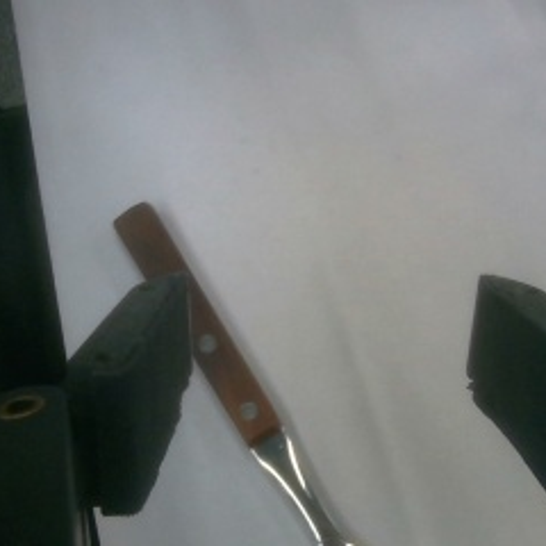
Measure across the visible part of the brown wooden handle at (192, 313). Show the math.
Physical size ≈ 9.7 cm
Endpoints: (129, 209), (266, 434)
Size in the image = √((266 − 129)² + (434 − 209)²) = 263 px
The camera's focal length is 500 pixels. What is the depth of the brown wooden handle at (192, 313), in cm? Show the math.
Depth = focal length × physical size ÷ size in the image = 500 × 9.7 ÷ 263 = 18.4 cm
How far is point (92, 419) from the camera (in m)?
0.066
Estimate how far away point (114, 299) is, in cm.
18.7
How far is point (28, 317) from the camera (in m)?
0.253
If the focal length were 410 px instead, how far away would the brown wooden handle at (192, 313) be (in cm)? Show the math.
Depth = focal length × physical size ÷ size in the image = 410 × 9.7 ÷ 263 = 15.1 cm
